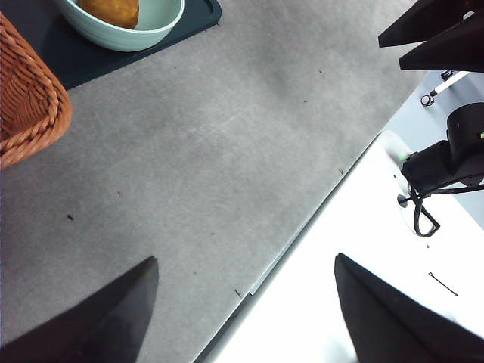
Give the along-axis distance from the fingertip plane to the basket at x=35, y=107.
5.6 inches
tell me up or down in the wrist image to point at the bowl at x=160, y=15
Up
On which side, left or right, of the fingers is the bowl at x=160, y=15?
Left
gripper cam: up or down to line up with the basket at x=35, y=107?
Up
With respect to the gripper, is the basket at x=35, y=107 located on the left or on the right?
Left
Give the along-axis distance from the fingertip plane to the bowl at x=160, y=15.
11.6 inches
